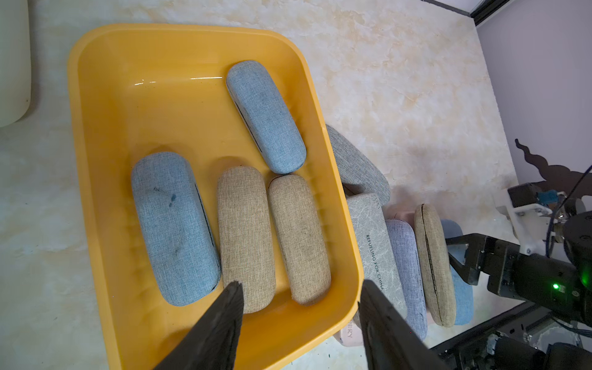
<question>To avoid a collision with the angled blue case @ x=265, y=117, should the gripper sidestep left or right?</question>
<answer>right</answer>
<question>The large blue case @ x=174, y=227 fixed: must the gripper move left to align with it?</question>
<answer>yep</answer>
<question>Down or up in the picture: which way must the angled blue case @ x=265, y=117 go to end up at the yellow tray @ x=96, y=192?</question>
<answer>down</answer>
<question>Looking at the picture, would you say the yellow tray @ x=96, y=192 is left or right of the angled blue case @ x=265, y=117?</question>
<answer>left</answer>
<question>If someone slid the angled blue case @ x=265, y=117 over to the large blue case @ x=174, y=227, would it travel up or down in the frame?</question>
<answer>down</answer>
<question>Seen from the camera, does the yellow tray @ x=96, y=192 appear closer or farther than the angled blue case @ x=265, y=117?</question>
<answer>closer</answer>
